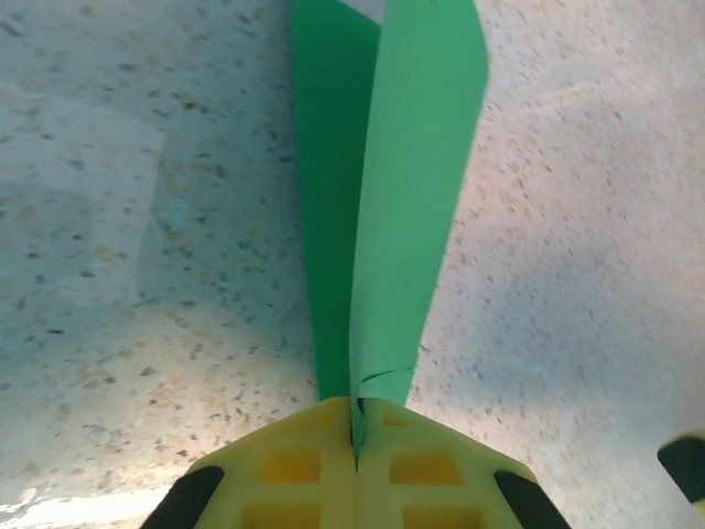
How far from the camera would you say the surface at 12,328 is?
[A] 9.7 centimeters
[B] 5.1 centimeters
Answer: A
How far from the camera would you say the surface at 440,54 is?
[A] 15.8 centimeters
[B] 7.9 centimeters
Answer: A
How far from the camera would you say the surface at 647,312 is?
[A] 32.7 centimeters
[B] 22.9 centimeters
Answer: A
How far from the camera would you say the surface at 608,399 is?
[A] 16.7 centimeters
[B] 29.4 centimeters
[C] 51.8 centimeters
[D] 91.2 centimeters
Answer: B
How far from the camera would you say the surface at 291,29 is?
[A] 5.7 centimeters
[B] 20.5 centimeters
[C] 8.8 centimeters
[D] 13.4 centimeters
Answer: D
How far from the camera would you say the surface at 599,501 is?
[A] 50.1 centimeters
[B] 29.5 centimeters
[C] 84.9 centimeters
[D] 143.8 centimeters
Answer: B
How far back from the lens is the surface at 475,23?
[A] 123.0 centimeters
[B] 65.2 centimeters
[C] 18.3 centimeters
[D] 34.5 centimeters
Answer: C
